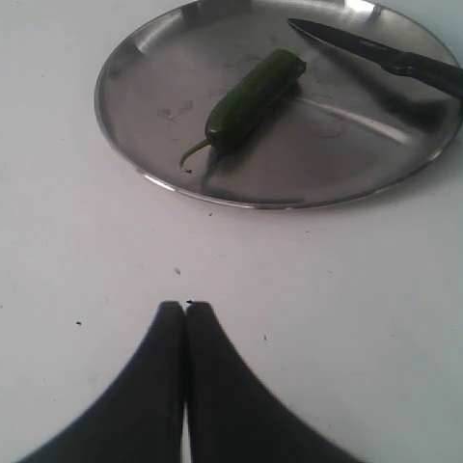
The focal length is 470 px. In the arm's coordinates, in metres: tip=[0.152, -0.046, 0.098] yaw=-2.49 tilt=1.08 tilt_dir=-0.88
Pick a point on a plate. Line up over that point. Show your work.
Plate: pixel (151, 96)
Going straight down, the gripper lands at: (201, 456)
Gap right in the picture ≈ -0.033 m
Gap up in the picture ≈ 0.259 m
Picture right, in the arm's axes = (cos(yaw), sin(yaw)) = (cos(-2.49), sin(-2.49)) = (-0.795, -0.606)
Picture up, in the arm's axes = (-sin(yaw), cos(yaw)) = (0.606, -0.795)
Move = gap right * picture right + gap up * picture up = -0.033 * (-0.795, -0.606) + 0.259 * (0.606, -0.795) = (0.183, -0.186) m
Goal = tip + move = (0.152, -0.046) + (0.183, -0.186) = (0.335, -0.232) m
Distance to move = sqrt(0.183^2 + (-0.186)^2) = 0.261 m
Lined up already (within 0.02 m)? 0.261 >= 0.02, so no
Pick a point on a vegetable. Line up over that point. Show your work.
Vegetable: pixel (250, 96)
Going straight down, the gripper lands at: (201, 456)
Gap right in the picture ≈ 0.040 m
Gap up in the picture ≈ 0.219 m
Picture right, in the arm's axes = (cos(yaw), sin(yaw)) = (cos(-2.49), sin(-2.49)) = (-0.795, -0.606)
Picture up, in the arm's axes = (-sin(yaw), cos(yaw)) = (0.606, -0.795)
Move = gap right * picture right + gap up * picture up = 0.040 * (-0.795, -0.606) + 0.219 * (0.606, -0.795) = (0.101, -0.198) m
Goal = tip + move = (0.152, -0.046) + (0.101, -0.198) = (0.253, -0.244) m
Distance to move = sqrt(0.101^2 + (-0.198)^2) = 0.222 m
Lined up already (within 0.02 m)? 0.222 >= 0.02, so no
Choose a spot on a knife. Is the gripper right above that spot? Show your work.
Knife: pixel (393, 59)
Going straight down, the gripper lands at: (201, 456)
Gap right in the picture ≈ 0.145 m
Gap up in the picture ≈ 0.255 m
Picture right, in the arm's axes = (cos(yaw), sin(yaw)) = (cos(-2.49), sin(-2.49)) = (-0.795, -0.606)
Picture up, in the arm's axes = (-sin(yaw), cos(yaw)) = (0.606, -0.795)
Move = gap right * picture right + gap up * picture up = 0.145 * (-0.795, -0.606) + 0.255 * (0.606, -0.795) = (0.039, -0.291) m
Goal = tip + move = (0.152, -0.046) + (0.039, -0.291) = (0.191, -0.337) m
Distance to move = sqrt(0.039^2 + (-0.291)^2) = 0.294 m
Lined up (within 0.02 m)? 0.294 >= 0.02, so no
